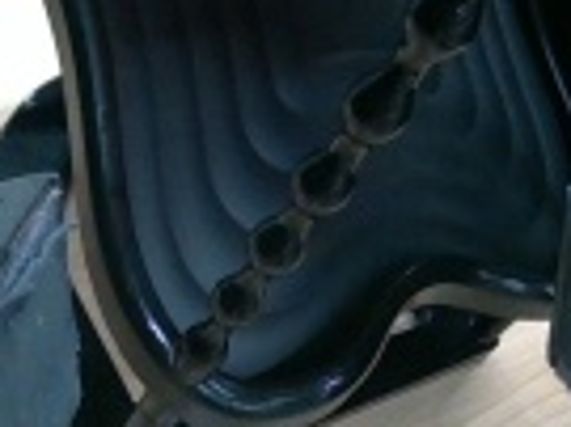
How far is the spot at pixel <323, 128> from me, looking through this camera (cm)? 37.7cm
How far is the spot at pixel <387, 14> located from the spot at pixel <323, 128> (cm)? 7.3cm
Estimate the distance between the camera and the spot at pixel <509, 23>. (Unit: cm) 47.5cm
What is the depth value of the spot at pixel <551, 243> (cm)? 44.3cm
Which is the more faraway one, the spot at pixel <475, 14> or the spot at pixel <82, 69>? The spot at pixel <82, 69>
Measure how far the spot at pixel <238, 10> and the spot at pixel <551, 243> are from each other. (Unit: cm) 19.1cm
